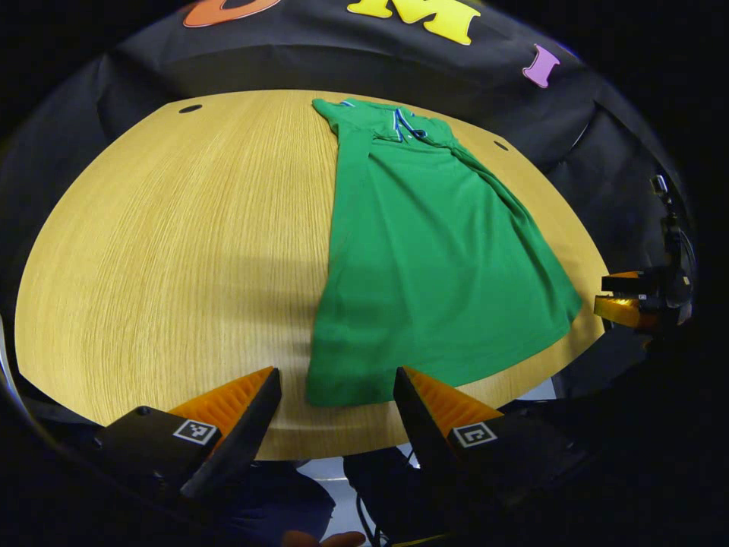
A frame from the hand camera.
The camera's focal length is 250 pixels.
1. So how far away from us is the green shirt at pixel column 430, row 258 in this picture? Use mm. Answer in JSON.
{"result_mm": 208}
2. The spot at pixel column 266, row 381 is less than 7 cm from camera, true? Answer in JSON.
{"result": false}
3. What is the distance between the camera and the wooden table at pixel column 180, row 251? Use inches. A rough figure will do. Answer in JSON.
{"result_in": 6}
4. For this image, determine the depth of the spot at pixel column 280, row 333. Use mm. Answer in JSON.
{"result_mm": 147}
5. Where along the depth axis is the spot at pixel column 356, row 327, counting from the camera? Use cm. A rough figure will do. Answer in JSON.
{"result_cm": 16}
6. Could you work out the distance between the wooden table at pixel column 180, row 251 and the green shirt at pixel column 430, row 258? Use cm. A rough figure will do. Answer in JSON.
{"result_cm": 21}
